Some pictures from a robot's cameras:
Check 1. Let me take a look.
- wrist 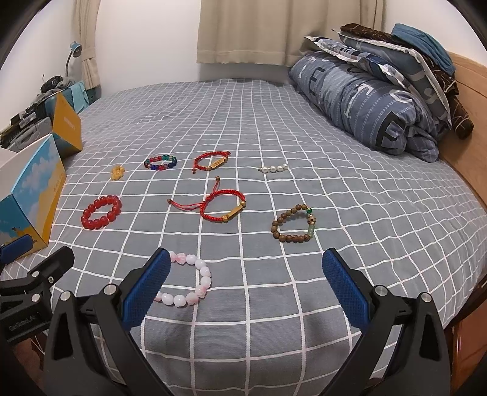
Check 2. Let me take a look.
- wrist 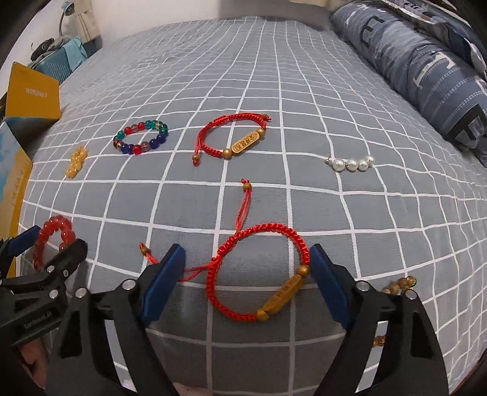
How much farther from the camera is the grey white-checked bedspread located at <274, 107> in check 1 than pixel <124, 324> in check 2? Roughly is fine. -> 29 inches
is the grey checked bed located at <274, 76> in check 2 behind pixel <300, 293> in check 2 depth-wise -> yes
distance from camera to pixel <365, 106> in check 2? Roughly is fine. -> approximately 9 inches
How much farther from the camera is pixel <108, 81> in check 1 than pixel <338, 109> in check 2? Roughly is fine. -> 27 inches
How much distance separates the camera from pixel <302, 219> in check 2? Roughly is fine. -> approximately 5 inches
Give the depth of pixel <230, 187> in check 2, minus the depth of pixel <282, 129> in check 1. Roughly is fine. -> -16 inches
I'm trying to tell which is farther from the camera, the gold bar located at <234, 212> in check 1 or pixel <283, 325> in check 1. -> the gold bar located at <234, 212> in check 1
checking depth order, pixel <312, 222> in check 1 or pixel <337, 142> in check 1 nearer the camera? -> pixel <312, 222> in check 1
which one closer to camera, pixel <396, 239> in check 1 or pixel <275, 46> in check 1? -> pixel <396, 239> in check 1
